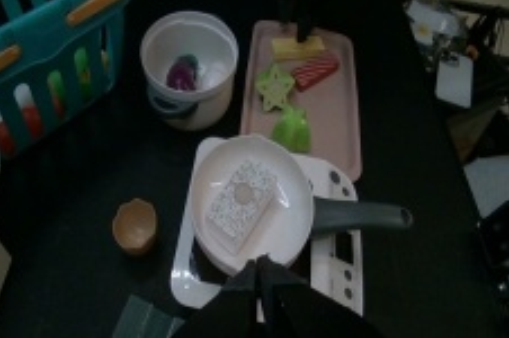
is the small brown cup at (x=134, y=224) thinner than 2.9 centimetres across
(yes/no)
No.
checking depth order, the white pan at (x=291, y=215) or the white bowl at (x=188, y=66) nearer the camera?
The white pan.
Which is nearer to us in this shot, the egg block at (x=289, y=48) or the small brown cup at (x=134, y=224)?
The small brown cup.
